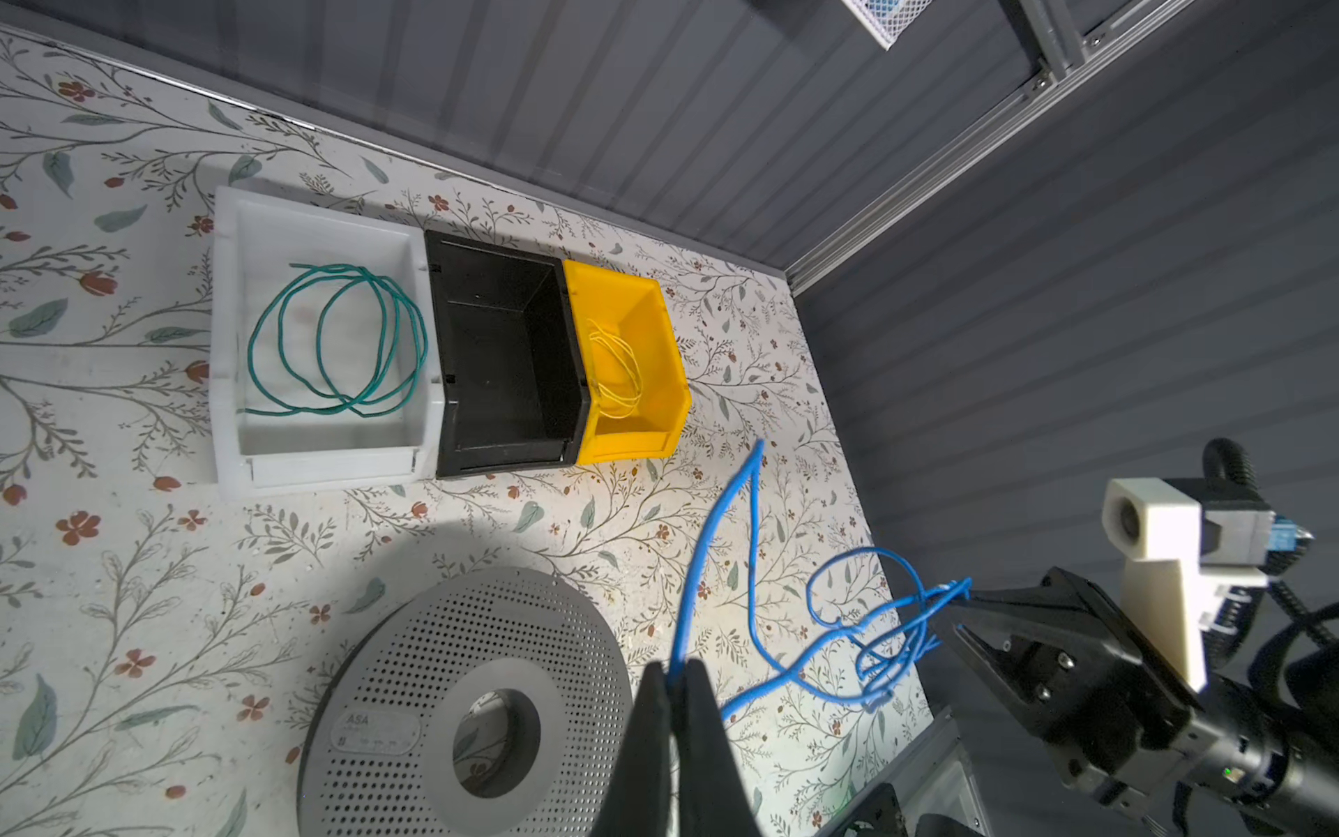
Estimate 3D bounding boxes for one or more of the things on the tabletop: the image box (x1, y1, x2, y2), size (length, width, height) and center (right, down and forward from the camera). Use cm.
- black bin: [425, 231, 590, 477]; [18.1, 11.7, 7.8]; [-15.1, -4.5, 41.9] cm

